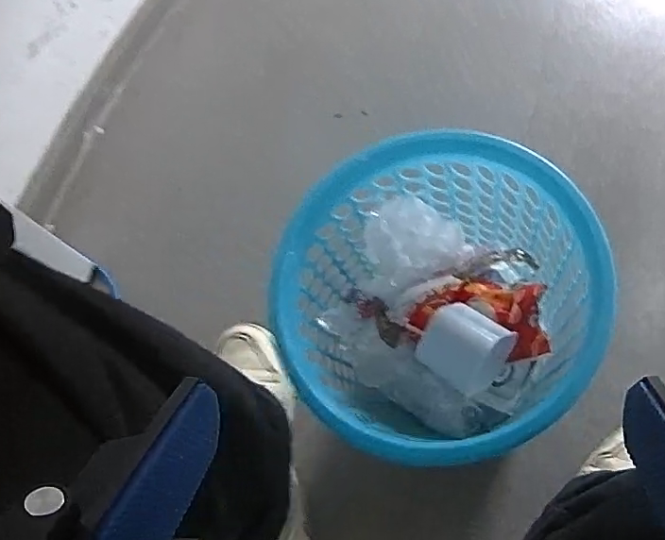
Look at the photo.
Measured from the camera, the closer of the surface at (548, 388) and the surface at (50, 3) is the surface at (548, 388).
Measured from the camera, the closer of the surface at (268, 89) and the surface at (659, 255) is the surface at (659, 255).
Measured from the camera, the closer of the surface at (557, 445) and the surface at (149, 145) is the surface at (557, 445).
Seen from the camera, the surface at (550, 301) lies at a depth of 49.7 cm.
